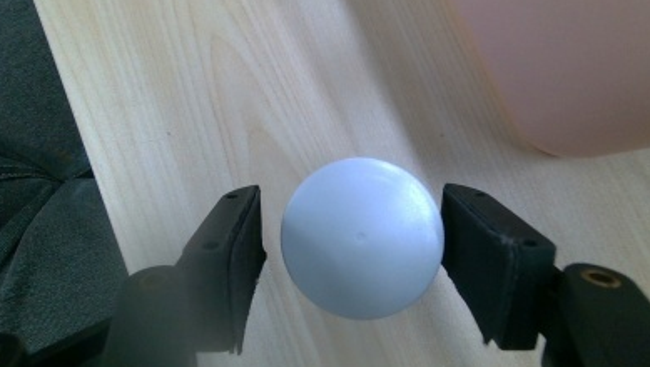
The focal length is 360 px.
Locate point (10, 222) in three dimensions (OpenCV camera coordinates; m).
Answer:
(-0.215, 0.027, 0.242)

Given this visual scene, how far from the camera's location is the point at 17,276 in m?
0.223

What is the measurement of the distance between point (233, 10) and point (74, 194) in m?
0.202

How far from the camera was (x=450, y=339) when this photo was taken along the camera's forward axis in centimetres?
14.0

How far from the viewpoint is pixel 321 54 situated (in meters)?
0.150

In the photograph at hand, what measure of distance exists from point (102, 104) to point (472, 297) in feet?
0.530

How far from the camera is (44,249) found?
232 millimetres

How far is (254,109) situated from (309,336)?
0.095 m

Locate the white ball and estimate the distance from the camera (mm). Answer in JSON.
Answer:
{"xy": [363, 237], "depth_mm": 83}

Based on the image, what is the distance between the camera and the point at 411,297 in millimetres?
83

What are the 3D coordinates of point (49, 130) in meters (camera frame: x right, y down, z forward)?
(-0.203, -0.039, 0.263)

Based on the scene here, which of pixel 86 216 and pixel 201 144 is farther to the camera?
pixel 86 216

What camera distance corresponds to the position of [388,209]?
0.274 ft

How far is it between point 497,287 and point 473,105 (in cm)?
9.1

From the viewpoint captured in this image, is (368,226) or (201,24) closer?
(368,226)

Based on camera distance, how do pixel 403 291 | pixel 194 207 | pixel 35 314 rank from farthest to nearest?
pixel 35 314, pixel 194 207, pixel 403 291

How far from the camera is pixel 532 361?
0.137 meters

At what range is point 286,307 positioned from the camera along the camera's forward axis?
0.477 ft
